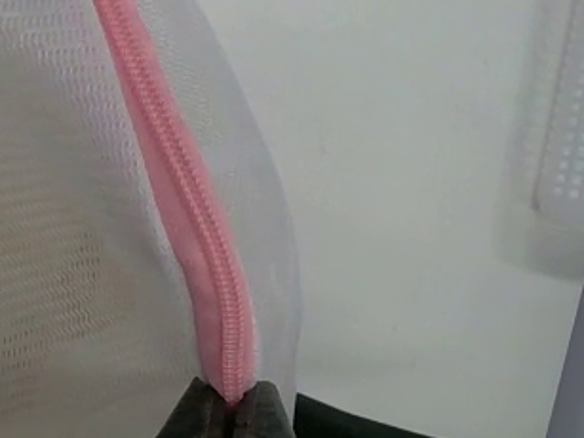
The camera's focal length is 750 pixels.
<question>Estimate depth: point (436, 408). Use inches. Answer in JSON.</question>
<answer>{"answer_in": 20.4}</answer>
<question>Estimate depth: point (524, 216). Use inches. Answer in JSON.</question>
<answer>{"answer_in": 22.7}</answer>
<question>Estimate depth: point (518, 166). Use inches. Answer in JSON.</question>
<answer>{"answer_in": 21.9}</answer>
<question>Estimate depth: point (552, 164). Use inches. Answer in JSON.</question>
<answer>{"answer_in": 22.5}</answer>
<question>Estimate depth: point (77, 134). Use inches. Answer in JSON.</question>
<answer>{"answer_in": 8.1}</answer>
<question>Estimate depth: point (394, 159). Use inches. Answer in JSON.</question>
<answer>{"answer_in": 17.0}</answer>
